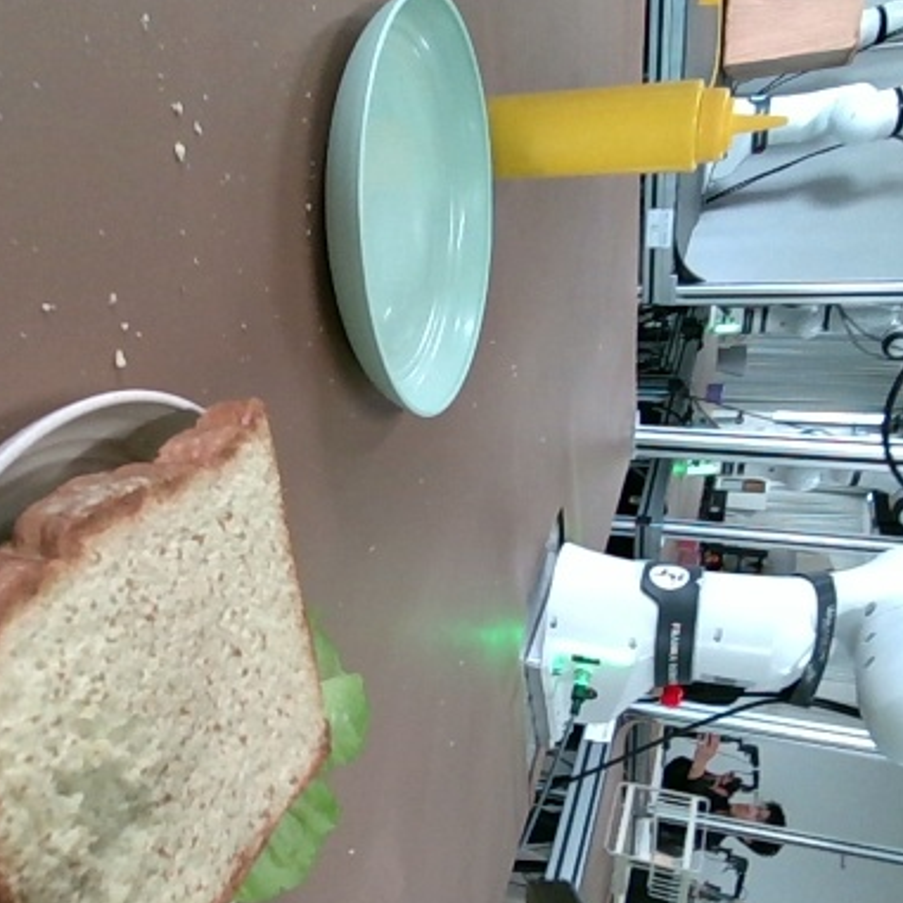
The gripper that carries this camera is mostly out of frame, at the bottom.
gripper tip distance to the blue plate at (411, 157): 411 mm
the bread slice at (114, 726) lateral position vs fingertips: left 32 mm
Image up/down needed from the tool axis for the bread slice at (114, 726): up
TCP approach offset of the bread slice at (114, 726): 32 mm
